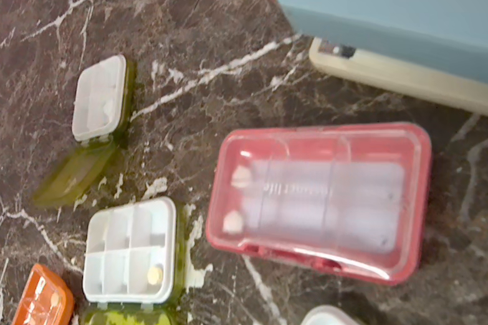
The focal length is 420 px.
Which half of the picture would contain the pink rectangular plastic pillbox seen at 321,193, right or left, after a flip that keeps the top and bottom edges where they are?
left
Splitting the image down the middle, would the left piece hold less or more of the pink rectangular plastic pillbox than the right piece?
less
Would a gripper nudging the white plastic tray seen at 129,232 straight to the image's vertical midline push it left or right?
right
